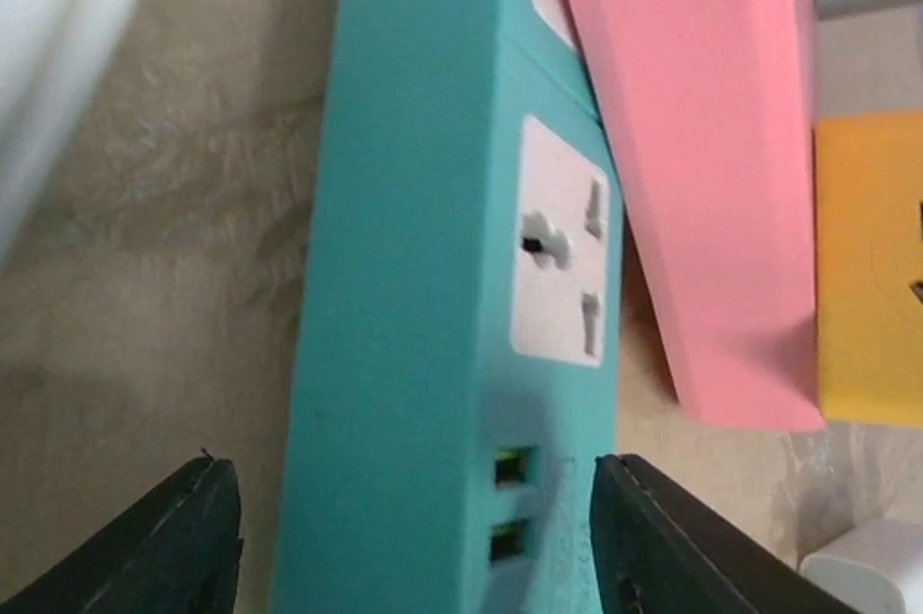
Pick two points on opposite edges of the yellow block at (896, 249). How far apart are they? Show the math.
Actual size ≈ 5.7 cm
Edges: (896, 114), (896, 424)
Size in pixels = 424 − 114 = 310 px
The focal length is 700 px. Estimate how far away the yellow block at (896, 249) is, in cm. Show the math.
Distance from the camera = focal length × actual size / size in pixels = 700 × 5.7 / 310 = 12.9 cm
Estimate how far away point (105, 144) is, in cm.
10.5
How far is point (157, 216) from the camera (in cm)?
10.9
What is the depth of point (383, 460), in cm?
8.9
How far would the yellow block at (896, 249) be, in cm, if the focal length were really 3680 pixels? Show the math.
Distance from the camera = focal length × actual size / size in pixels = 3680 × 5.7 / 310 = 67.7 cm
